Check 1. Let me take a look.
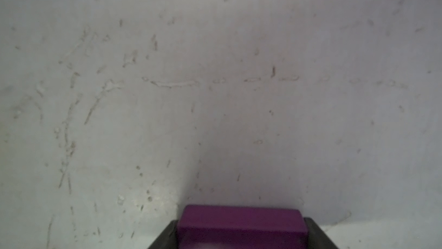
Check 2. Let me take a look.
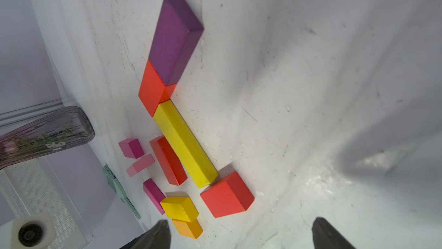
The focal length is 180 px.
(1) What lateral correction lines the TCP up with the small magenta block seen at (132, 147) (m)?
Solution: left 0.18 metres
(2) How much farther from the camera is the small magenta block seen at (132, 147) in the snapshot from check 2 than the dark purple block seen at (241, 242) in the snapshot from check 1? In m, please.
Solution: 0.22 metres
